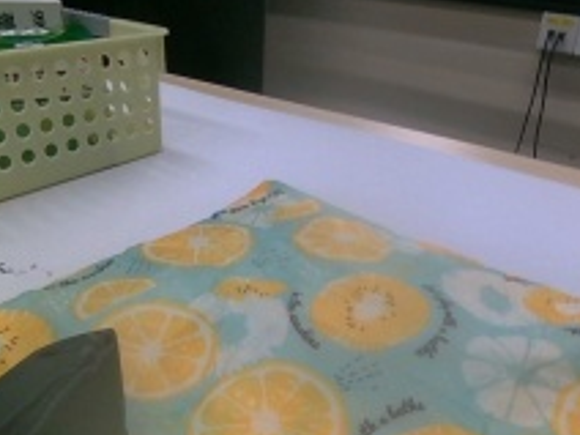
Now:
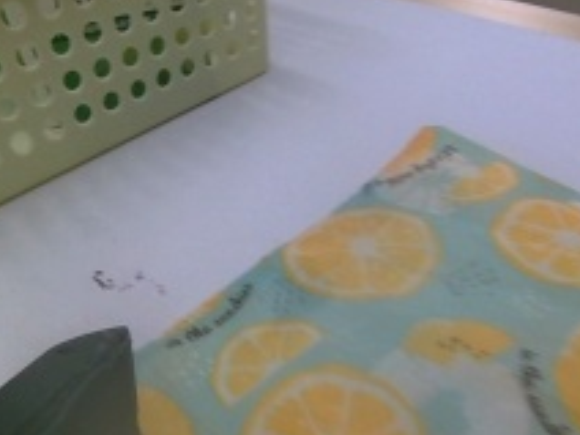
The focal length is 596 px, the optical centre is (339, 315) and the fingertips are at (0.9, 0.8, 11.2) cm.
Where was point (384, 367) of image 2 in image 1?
[196, 302]
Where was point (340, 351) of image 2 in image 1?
[168, 293]
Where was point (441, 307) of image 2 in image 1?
[245, 271]
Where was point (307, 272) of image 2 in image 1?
[156, 254]
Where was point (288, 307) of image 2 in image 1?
[137, 271]
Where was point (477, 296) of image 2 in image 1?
[271, 266]
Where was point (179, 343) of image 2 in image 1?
[53, 287]
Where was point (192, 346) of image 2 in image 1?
[62, 289]
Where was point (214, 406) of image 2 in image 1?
[71, 319]
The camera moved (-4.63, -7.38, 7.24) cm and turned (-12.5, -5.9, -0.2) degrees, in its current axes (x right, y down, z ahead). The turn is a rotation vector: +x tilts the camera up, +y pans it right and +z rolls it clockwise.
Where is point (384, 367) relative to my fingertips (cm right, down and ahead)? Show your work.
In image 1: (196, 302)
Lens distortion: small
With the camera's turn undone = (196, 302) rotated by (12.5, 5.9, 0.2) degrees = (257, 170)
Parallax in y = 170 - 367 = -197 px
Pixels from centre = 170 - 315 = -145 px
Depth = (focal length * move down - pixels from centre * move ahead) / parallax = (596 * (-7.38) - (-145) * 7.24) / (-197) = (-4398.48 - (-1049.8)) / (-197) = -3348.68 / (-197) = 17.0 cm
Right of the camera = (x - centre x) * depth / focal length = (384 - 339) * 17.0 / 596 = 1.3 cm
Down from the camera = (y - centre y) * depth / focal length = (367 - 315) * 17.0 / 596 = 1.5 cm
Offset = (right, down, depth) - fingertips = (1.3, 1.5, 17.0) - (0.9, 0.8, 11.2) = (0.4, 0.7, 5.8) cm
Between the fingers? no
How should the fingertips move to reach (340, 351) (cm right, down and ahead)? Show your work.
In image 1: (168, 293)
Lens distortion: small
With the camera's turn undone = (168, 293) rotated by (12.5, 5.9, 0.2) degrees = (229, 161)
Parallax in y = 161 - 351 = -190 px
Pixels from centre = 161 - 315 = -154 px
Depth = (focal length * move down - pixels from centre * move ahead) / parallax = (596 * (-7.38) - (-154) * 7.24) / (-190) = (-4398.48 - (-1114.96)) / (-190) = -3283.52 / (-190) = 17.3 cm
Right of the camera = (x - centre x) * depth / focal length = (340 - 339) * 17.3 / 596 = 0.0 cm
Down from the camera = (y - centre y) * depth / focal length = (351 - 315) * 17.3 / 596 = 1.0 cm
Offset = (right, down, depth) - fingertips = (0.0, 1.0, 17.3) - (0.9, 0.8, 11.2) = (-0.9, 0.2, 6.1) cm
Between the fingers? no
